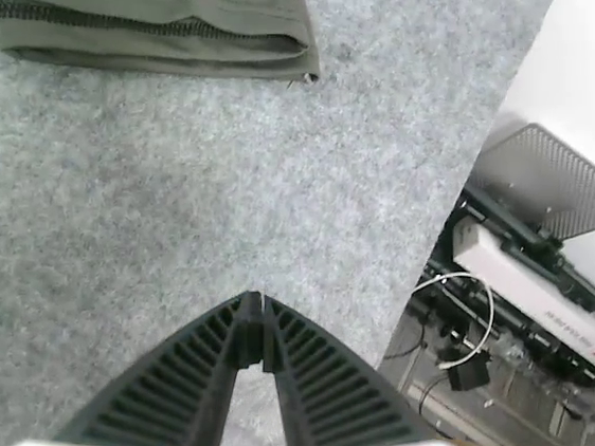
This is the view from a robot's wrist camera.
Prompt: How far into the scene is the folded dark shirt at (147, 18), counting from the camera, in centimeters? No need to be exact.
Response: 21 centimeters

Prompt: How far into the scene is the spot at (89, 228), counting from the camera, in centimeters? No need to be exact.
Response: 20 centimeters

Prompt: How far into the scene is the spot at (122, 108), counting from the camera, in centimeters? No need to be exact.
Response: 22 centimeters

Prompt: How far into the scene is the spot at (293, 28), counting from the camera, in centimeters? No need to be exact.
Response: 23 centimeters

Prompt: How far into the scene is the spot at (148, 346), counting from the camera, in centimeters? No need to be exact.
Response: 20 centimeters

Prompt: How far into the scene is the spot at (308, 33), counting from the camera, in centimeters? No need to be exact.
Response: 24 centimeters

